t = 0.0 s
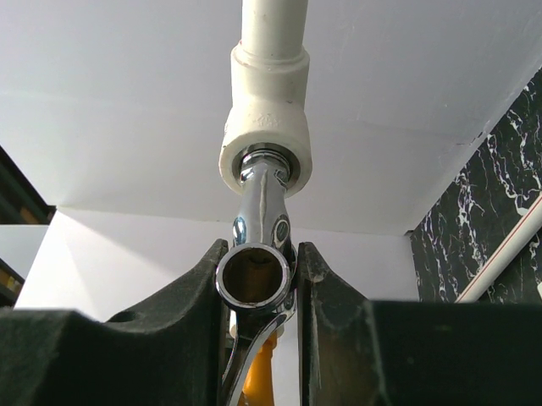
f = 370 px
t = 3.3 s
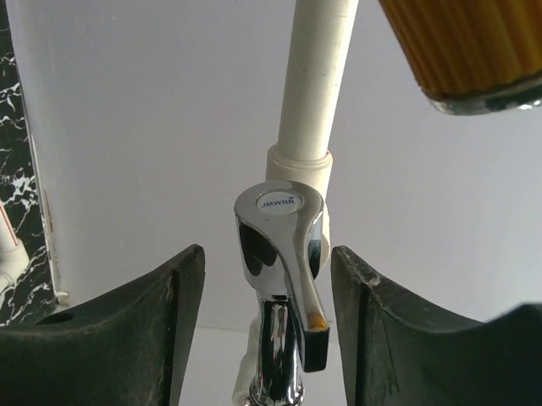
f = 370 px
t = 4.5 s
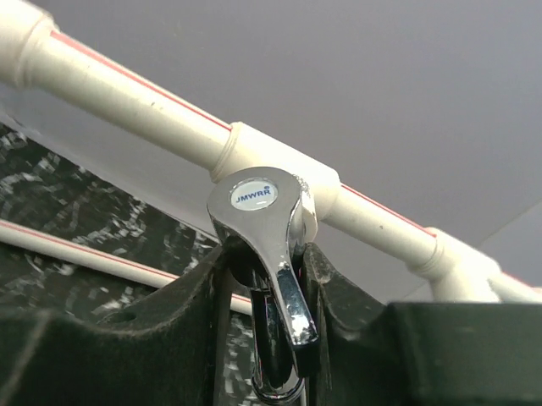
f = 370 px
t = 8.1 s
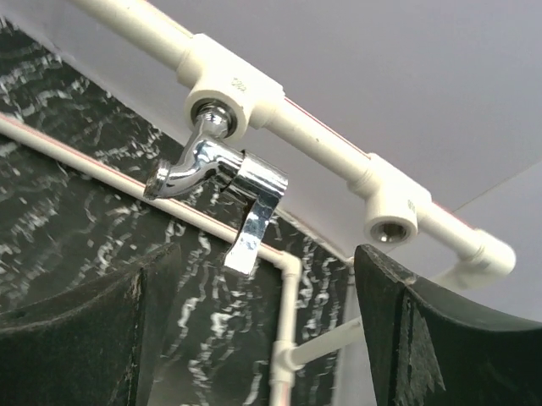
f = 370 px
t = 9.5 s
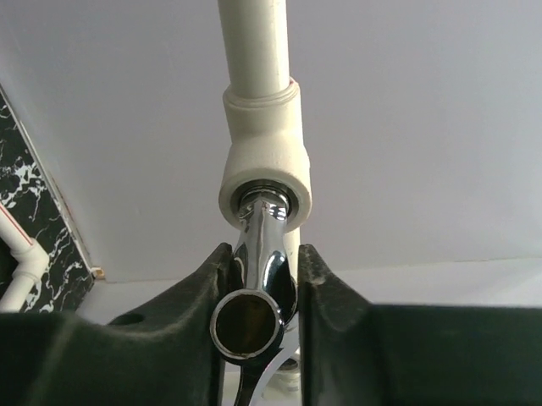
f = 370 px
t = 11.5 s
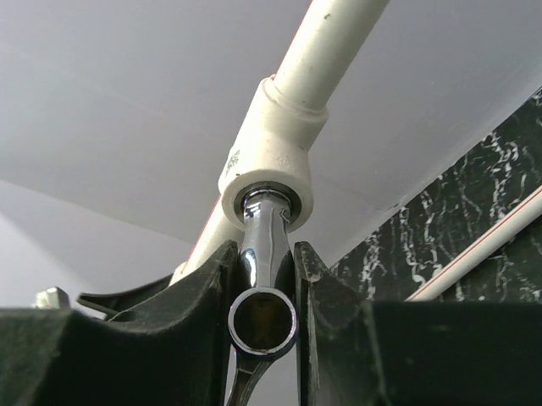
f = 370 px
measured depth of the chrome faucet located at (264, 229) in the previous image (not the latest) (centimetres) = 13
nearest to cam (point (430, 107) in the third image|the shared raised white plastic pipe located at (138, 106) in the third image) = shared raised white plastic pipe located at (138, 106) in the third image
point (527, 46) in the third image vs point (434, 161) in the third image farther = point (434, 161) in the third image
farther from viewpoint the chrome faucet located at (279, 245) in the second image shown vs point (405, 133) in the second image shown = point (405, 133) in the second image shown
